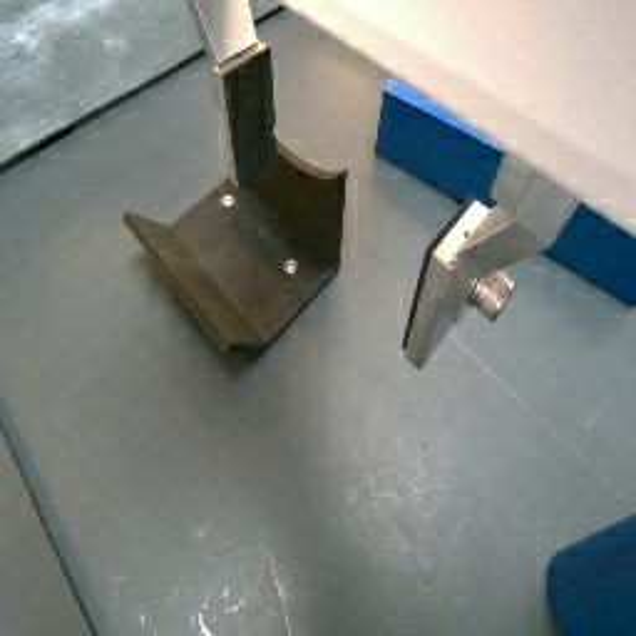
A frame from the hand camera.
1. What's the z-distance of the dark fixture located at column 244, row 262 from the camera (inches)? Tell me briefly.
Roughly 11.8 inches from the viewpoint.
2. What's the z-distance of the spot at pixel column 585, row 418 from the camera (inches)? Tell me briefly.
Roughly 10.0 inches from the viewpoint.
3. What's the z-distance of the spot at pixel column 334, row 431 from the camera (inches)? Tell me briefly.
Roughly 9.8 inches from the viewpoint.
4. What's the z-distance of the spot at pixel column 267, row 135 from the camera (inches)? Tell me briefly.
Roughly 5.8 inches from the viewpoint.
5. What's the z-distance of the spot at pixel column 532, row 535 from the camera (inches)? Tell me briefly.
Roughly 8.7 inches from the viewpoint.
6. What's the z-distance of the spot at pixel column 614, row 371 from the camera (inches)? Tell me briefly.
Roughly 10.6 inches from the viewpoint.
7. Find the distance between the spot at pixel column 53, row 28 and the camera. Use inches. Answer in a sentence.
The spot at pixel column 53, row 28 sits about 14.3 inches away.
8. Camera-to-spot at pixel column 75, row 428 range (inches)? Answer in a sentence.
The camera is 9.8 inches from the spot at pixel column 75, row 428.
